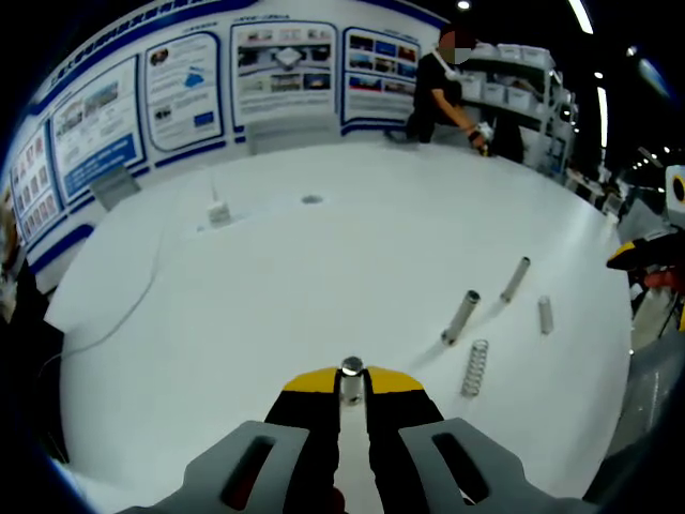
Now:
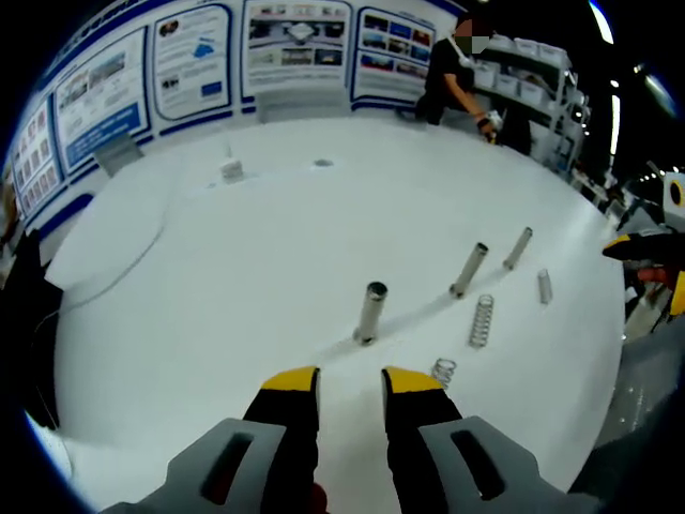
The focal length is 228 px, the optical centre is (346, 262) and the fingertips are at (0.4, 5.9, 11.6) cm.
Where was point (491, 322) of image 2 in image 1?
[486, 367]
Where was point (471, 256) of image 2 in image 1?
[462, 304]
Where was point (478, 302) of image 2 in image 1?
[473, 347]
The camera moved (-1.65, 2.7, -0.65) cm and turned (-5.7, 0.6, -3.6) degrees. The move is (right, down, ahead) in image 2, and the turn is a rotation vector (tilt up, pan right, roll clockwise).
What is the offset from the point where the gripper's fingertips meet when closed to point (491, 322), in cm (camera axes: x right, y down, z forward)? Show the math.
Match in image 1: (486, 367)
Lens distortion: too large to triangulate
Depth by eye ≈ 17.6 cm
Right of the camera ≈ 13.6 cm
Down from the camera ≈ 5.7 cm
Offset = (right, down, depth) - fingertips = (13.6, 5.7, 17.6) - (0.4, 5.9, 11.6) = (13.2, -0.2, 6.0) cm
Between the fingers? no
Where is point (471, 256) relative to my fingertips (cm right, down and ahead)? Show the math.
Match in image 1: (462, 304)
Lens distortion: too large to triangulate
Depth by eye ≈ 16.7 cm
Right of the camera ≈ 10.3 cm
Down from the camera ≈ -0.5 cm
Offset = (right, down, depth) - fingertips = (10.3, -0.5, 16.7) - (0.4, 5.9, 11.6) = (9.9, -6.4, 5.1) cm
Between the fingers? no
